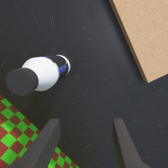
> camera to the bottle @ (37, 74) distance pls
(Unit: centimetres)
14.7 centimetres
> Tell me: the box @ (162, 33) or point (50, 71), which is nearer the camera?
Point (50, 71)
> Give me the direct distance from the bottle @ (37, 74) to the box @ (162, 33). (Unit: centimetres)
22.3 centimetres
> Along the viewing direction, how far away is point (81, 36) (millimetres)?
245 millimetres
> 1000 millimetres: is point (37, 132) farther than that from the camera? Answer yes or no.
No
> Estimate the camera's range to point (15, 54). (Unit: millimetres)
272 millimetres
